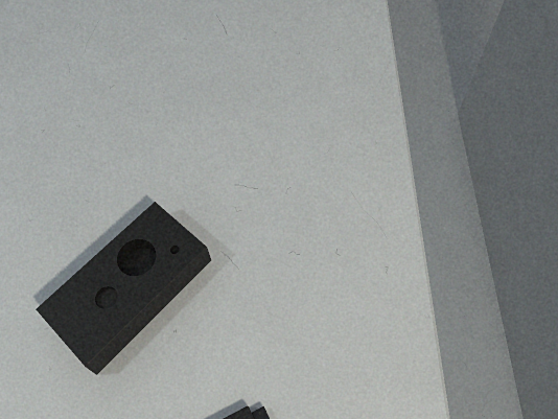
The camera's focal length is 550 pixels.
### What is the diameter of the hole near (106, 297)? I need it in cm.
1.2 cm

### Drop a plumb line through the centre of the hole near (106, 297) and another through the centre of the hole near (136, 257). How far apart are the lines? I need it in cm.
2.7 cm

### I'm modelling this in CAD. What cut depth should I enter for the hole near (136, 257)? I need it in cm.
1.3 cm

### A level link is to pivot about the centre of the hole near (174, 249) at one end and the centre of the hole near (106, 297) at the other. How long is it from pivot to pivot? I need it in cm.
4.5 cm

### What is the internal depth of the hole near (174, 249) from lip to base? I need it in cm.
0.4 cm

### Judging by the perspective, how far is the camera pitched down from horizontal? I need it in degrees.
62 deg

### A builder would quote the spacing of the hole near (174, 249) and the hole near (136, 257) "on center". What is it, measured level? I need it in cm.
2.2 cm

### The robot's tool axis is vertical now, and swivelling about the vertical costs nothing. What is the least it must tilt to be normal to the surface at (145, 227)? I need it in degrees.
0 deg

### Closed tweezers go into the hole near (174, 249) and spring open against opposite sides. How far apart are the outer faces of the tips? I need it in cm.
0.5 cm

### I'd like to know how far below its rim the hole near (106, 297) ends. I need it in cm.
0.4 cm

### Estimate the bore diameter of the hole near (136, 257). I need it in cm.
2.2 cm

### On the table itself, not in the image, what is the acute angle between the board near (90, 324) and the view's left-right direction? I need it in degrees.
49 deg

